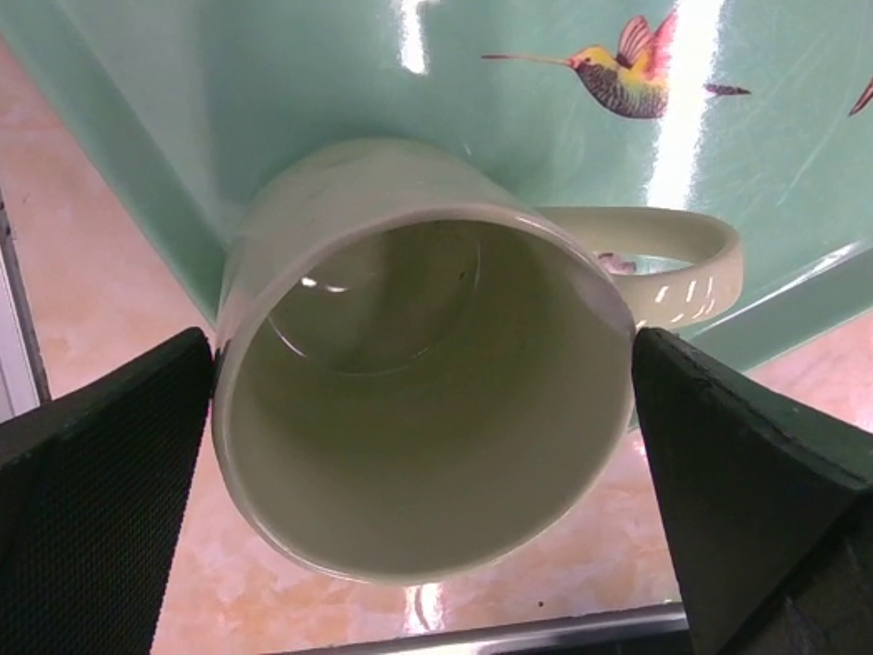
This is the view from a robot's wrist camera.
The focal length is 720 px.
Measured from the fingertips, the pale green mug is 7.1 cm away.
